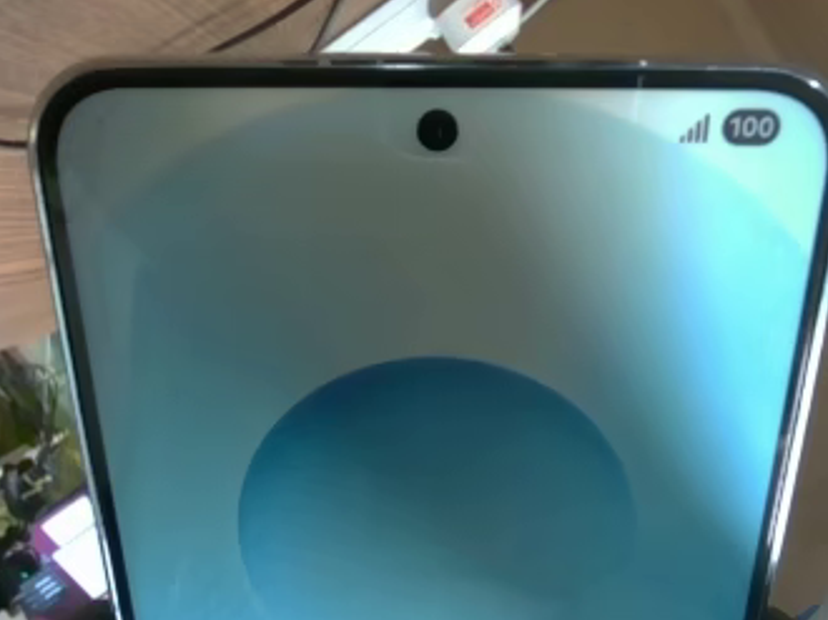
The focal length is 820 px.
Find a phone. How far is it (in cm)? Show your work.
Pixel: (445, 279)
Edges: (84, 432), (799, 432)
Apparent size = 799 − 84 = 715 px
Real size ≈ 6.7 cm
Depth = focal length × real size / apparent size = 820 × 6.7 / 715 = 7.7 cm
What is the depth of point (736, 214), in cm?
6.9
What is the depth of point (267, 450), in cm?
7.7
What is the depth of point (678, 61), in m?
0.07
